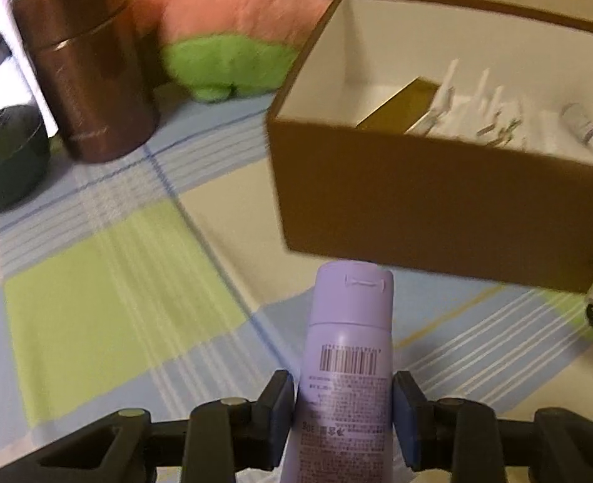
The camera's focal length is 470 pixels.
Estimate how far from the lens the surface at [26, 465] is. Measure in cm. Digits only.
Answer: 6.4
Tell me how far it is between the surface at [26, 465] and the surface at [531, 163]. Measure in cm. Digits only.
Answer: 24.6
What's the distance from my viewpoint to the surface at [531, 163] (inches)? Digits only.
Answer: 8.7
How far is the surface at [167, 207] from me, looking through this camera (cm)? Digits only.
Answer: 38.6
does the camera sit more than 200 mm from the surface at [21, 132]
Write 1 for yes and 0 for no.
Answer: 1
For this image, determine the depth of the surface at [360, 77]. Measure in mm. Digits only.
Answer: 475
